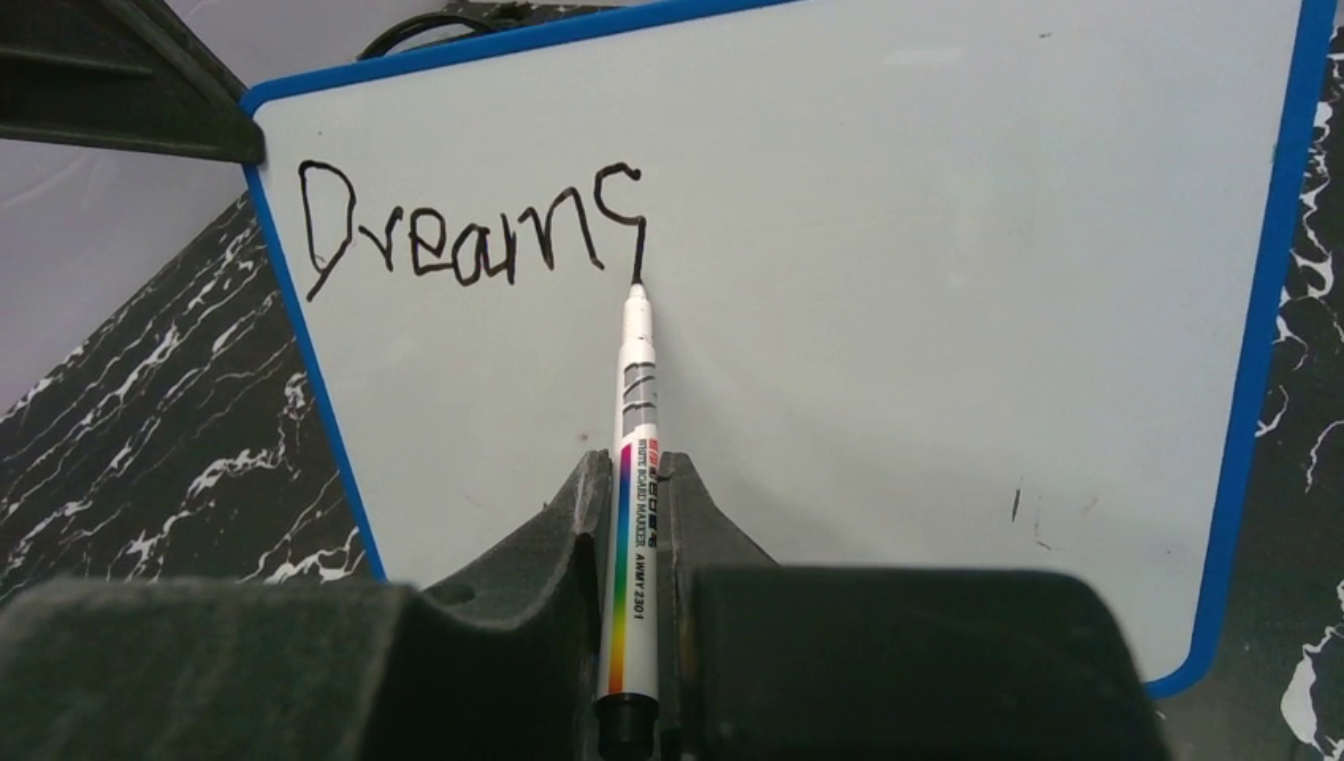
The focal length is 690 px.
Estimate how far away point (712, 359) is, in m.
0.207
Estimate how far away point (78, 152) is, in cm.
54.2
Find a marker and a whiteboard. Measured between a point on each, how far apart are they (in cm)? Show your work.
Marker: pixel (631, 460), depth ≈ 14.2 cm
Whiteboard: pixel (954, 191), depth ≈ 17.2 cm
Offset across the image ≈ 10.2 cm
Depth offset = 17.2 - 14.2 = 3.0 cm
Total distance = √(offset across the image² + depth offset²) = √(10.2² + 3.0²) = 10.6 cm
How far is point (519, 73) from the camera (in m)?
0.194
